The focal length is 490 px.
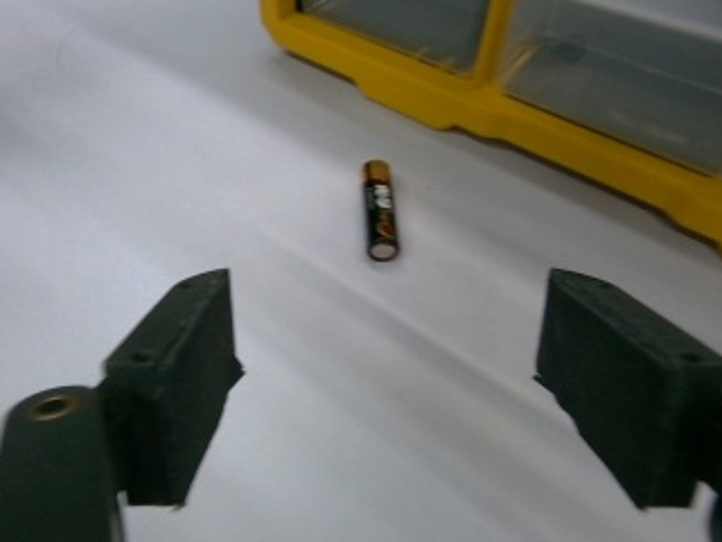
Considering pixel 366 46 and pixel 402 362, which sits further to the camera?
pixel 366 46

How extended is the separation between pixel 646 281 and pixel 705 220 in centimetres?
3.5

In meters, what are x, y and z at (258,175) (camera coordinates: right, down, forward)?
(-0.050, -0.046, 0.235)

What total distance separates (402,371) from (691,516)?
0.091m

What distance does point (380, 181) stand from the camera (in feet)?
0.710

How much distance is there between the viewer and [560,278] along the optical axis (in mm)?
98

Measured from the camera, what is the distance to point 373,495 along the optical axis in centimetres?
14.9

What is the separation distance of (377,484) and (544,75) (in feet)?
0.606

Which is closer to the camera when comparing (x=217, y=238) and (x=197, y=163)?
(x=217, y=238)

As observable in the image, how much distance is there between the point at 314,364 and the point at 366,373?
0.019 m

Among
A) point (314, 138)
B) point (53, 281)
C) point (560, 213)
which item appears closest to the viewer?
point (53, 281)

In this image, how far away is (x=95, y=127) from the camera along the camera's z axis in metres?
0.257

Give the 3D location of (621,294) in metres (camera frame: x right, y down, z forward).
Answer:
(0.047, 0.004, 0.090)

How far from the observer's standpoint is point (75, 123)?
0.851ft

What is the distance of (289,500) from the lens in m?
0.147

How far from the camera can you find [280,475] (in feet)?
0.498

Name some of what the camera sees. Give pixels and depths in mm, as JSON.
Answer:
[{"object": "battery", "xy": [382, 211], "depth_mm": 207}]

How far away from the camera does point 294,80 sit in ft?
0.935
